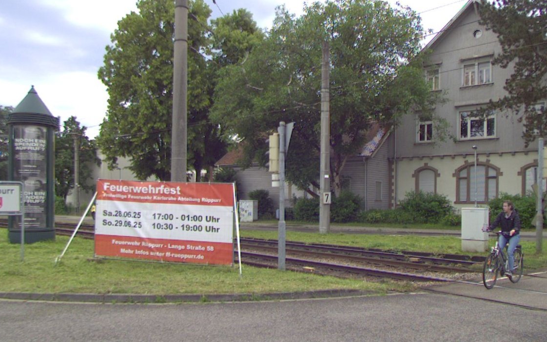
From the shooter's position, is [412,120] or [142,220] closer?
[142,220]

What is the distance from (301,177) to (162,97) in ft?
62.6

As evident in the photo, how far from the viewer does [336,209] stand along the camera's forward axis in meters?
32.9

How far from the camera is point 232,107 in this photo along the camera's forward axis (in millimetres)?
32491

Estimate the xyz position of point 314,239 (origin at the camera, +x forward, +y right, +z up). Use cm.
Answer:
(1958, 166, -267)

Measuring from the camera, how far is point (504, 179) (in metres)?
32.4

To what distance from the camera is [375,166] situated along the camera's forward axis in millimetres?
35571

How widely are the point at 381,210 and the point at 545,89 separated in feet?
38.2

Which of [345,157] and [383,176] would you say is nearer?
[345,157]

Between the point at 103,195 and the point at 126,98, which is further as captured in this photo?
the point at 126,98

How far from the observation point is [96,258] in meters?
10.9

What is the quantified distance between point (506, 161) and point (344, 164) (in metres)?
10.8

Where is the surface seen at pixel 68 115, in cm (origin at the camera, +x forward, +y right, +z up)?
(6077, -2571, 660)

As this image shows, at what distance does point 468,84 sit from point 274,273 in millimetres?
29555

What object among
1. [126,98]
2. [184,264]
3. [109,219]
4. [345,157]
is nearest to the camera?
[184,264]

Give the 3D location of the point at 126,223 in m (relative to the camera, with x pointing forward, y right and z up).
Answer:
(11.19, -3.44, -1.17)

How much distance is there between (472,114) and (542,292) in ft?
89.7

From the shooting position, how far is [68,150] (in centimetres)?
5757

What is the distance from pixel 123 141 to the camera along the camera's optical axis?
4687 centimetres

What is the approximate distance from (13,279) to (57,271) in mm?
896

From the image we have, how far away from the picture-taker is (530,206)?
26.9 metres

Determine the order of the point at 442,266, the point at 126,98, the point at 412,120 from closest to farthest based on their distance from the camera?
the point at 442,266 → the point at 412,120 → the point at 126,98

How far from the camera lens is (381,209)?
108 feet
